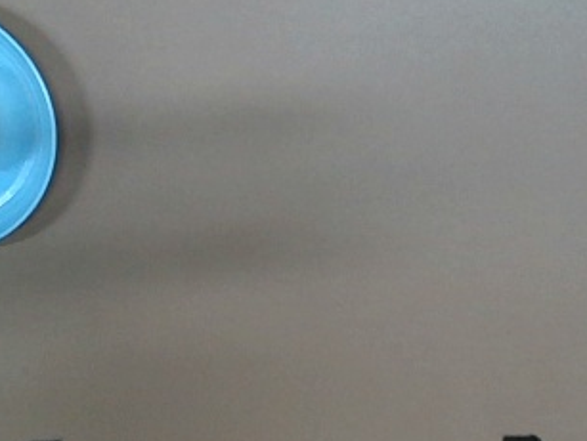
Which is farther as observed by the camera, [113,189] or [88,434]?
[88,434]

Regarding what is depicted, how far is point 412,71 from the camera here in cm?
55.5

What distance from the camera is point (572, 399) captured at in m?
0.617

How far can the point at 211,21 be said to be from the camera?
556mm

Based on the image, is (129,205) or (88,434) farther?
(88,434)

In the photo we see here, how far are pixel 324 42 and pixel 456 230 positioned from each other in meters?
0.180

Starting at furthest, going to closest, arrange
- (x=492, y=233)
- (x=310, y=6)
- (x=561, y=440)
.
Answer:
(x=561, y=440) → (x=492, y=233) → (x=310, y=6)

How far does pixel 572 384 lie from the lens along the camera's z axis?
614 millimetres

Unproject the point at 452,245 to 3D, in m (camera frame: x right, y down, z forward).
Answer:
(0.127, 0.019, 0.589)

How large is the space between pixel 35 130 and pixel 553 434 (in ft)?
1.610

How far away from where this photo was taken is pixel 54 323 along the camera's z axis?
2.063 feet

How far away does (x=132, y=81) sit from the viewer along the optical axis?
571 mm

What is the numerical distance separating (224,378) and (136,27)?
0.294 metres

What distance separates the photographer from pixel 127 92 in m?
0.574

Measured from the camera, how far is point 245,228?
59.6 centimetres

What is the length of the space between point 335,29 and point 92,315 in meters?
0.306

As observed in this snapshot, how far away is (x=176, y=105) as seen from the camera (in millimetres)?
574

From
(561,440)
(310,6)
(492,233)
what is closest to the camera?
(310,6)

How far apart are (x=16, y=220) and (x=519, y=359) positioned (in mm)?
418

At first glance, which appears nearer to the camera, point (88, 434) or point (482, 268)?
point (482, 268)

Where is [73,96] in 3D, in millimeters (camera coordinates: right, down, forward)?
(-170, -97, 578)

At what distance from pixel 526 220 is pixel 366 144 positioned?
0.466ft

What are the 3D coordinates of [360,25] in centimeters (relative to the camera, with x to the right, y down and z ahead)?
(5.1, -14.7, 54.9)
